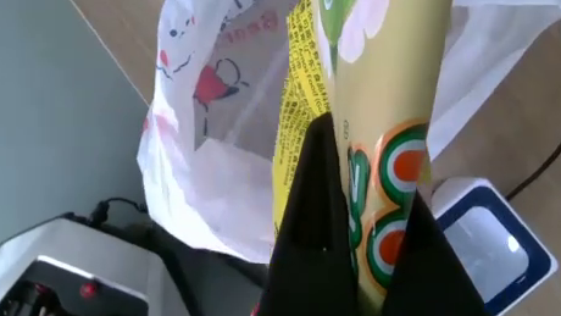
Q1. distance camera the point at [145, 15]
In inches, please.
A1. 14.4 in

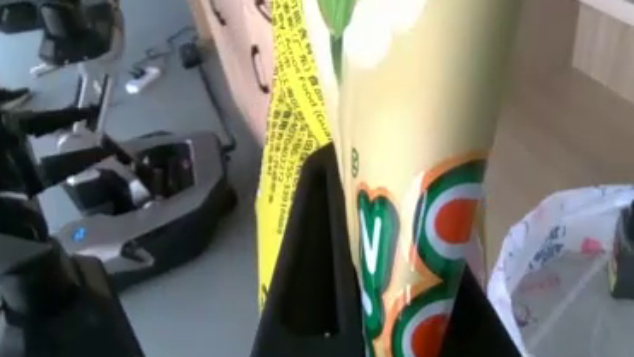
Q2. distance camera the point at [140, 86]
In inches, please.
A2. 96.9 in

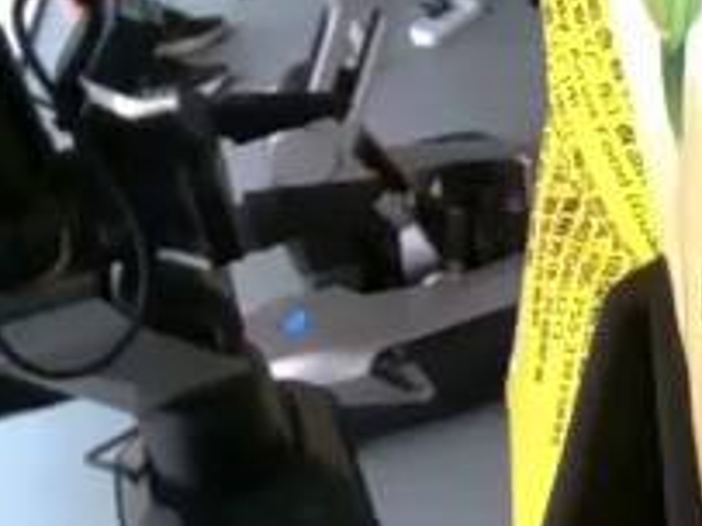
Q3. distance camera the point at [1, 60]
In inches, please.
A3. 20.8 in

